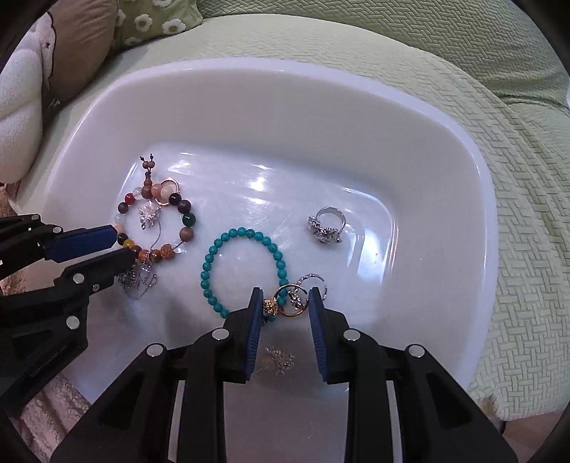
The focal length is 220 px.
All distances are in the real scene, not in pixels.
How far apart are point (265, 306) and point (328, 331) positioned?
0.05 m

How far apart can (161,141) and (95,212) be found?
0.285 feet

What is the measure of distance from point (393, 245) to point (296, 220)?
6.8 centimetres

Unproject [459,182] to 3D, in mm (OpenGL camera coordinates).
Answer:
(93, 28, -86)

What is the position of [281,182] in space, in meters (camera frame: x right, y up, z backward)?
(-0.001, 0.037, -0.147)

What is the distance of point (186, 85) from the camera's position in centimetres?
10.4

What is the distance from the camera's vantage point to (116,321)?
0.425 feet

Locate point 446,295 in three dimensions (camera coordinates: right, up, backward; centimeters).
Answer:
(8.2, -3.0, -8.6)

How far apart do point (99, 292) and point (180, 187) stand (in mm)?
118

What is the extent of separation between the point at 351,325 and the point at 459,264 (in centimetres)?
7.5

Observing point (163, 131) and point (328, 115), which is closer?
point (328, 115)

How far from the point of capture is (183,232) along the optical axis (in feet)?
0.46

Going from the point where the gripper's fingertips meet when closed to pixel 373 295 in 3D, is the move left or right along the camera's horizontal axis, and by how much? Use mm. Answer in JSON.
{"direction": "right", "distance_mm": 56}

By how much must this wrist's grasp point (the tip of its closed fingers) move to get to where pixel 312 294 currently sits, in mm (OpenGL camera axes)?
(15, 5, 14)

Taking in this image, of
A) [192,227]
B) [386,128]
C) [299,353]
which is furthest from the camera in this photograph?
[192,227]

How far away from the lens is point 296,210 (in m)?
0.14

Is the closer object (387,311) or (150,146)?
(387,311)

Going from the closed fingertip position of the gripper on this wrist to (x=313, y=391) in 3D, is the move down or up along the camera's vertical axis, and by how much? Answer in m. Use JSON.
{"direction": "down", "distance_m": 0.065}

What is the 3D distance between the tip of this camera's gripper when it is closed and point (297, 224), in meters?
0.05

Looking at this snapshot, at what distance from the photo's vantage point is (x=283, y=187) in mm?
147

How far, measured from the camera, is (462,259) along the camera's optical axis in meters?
0.08

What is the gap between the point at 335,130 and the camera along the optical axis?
4.43 inches

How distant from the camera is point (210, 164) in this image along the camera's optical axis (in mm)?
153

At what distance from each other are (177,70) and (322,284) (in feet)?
0.54

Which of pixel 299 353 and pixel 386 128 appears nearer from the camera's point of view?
pixel 386 128

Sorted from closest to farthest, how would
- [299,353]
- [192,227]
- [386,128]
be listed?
[386,128] → [299,353] → [192,227]

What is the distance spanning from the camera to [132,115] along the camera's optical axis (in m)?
0.13
